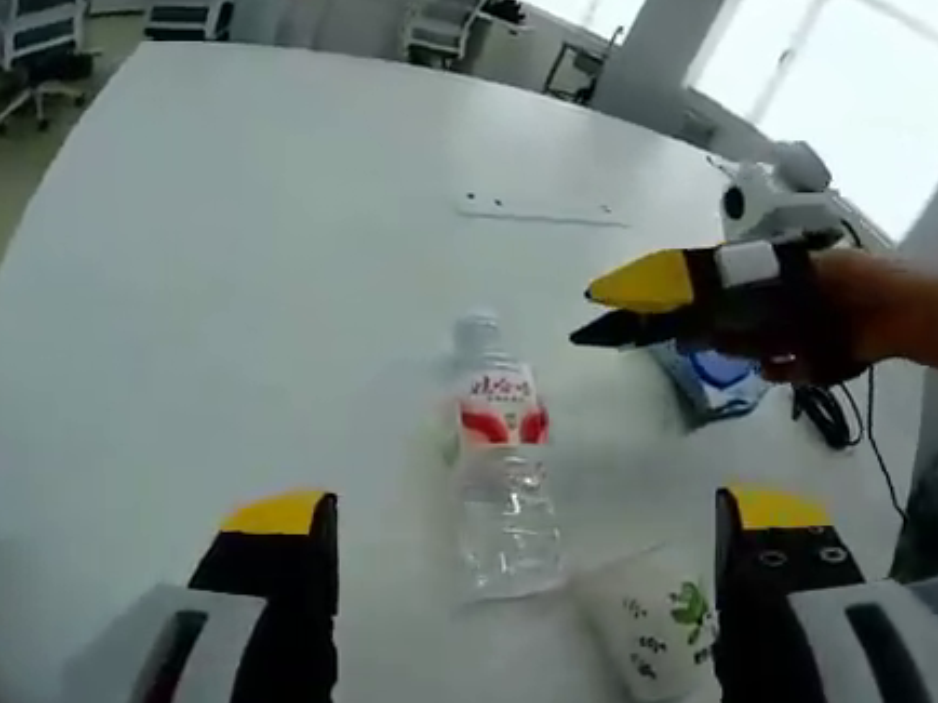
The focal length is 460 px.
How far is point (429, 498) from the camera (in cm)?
22.7
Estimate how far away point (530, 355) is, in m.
0.35
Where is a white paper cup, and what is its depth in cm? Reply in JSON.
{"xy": [647, 602], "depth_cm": 16.6}
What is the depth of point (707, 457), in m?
0.34
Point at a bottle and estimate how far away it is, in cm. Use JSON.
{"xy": [506, 522], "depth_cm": 19.1}
